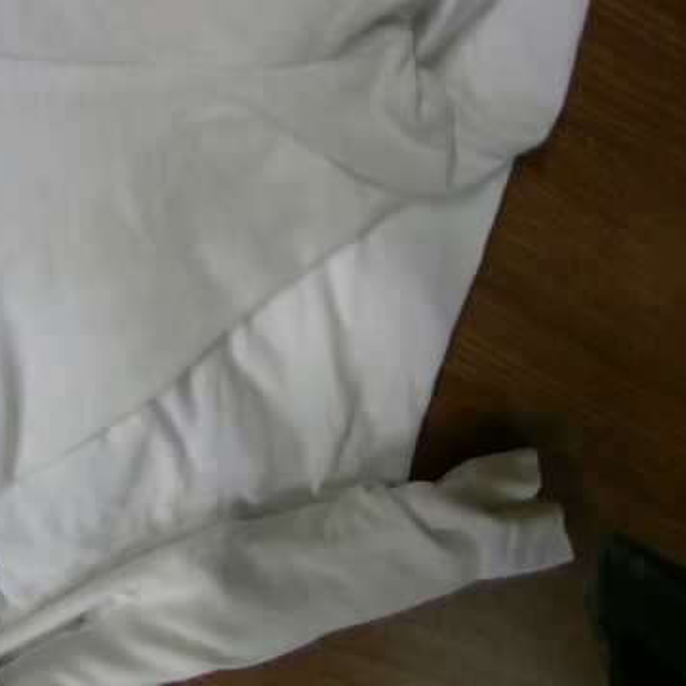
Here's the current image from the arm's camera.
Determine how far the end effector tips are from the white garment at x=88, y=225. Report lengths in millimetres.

The fingertips are 100 millimeters from the white garment at x=88, y=225.

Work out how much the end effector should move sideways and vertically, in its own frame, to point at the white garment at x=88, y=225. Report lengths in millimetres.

To center the white garment at x=88, y=225 on the tool axis, the gripper moves 51 millimeters left and 31 millimeters up.

